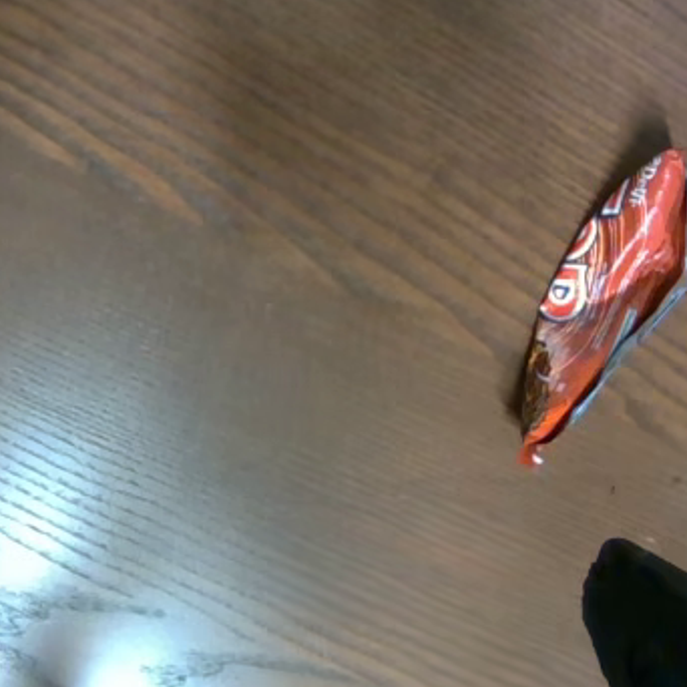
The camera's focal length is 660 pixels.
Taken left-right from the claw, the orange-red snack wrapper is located 0.17 m to the right.
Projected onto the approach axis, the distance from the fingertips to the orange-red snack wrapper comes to 0.23 m.
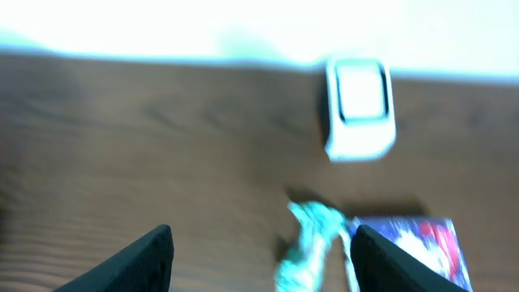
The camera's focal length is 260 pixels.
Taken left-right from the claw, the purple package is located 0.19 m to the right.
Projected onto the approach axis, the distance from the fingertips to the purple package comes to 0.15 m.
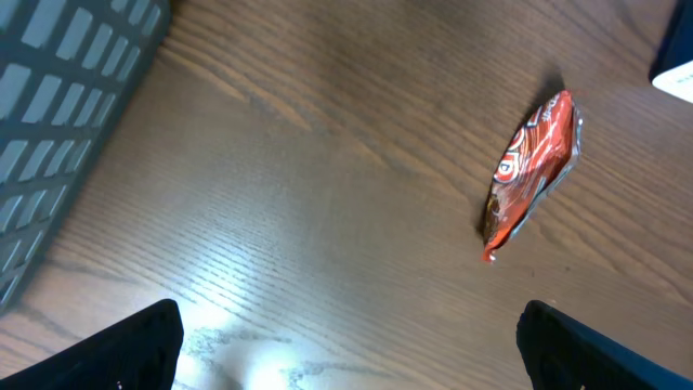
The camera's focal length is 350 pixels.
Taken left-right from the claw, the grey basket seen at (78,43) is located 0.14 m to the left.
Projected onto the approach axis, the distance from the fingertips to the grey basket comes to 0.13 m.
